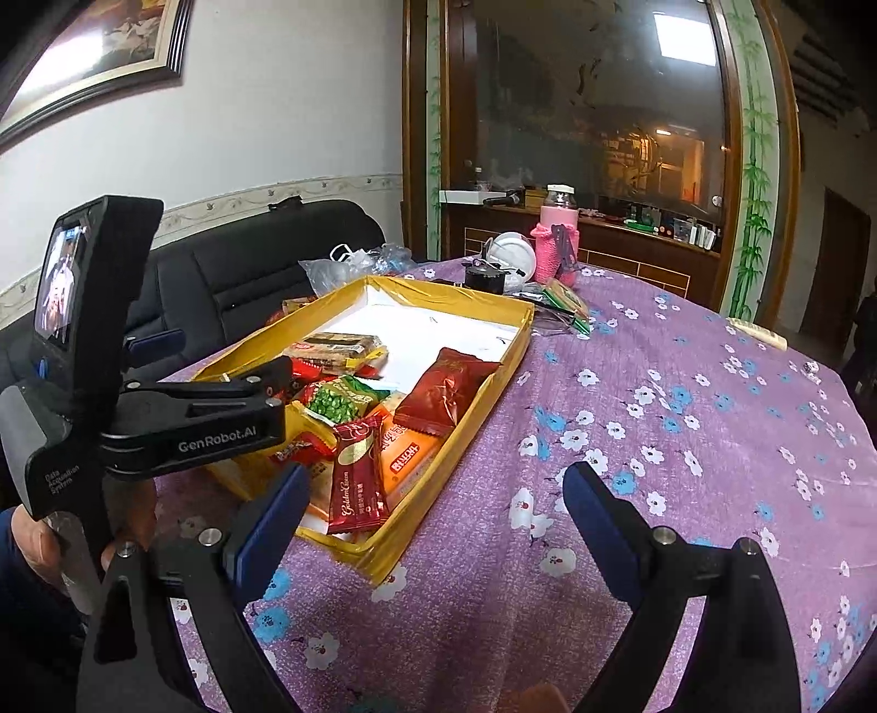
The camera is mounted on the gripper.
Looking at the larger dark red snack packet seen at (445, 389), how wide is it? Reply in plain English.
Just about 3.8 cm.

Which is more close to camera, the red wrapper seen at (357, 506) or the larger dark red snack packet seen at (445, 389)? Reply in plain English.
The red wrapper is the nearer one.

Please, the length of the larger dark red snack packet seen at (445, 389)? Reply in plain English.
Looks like 6.7 cm.

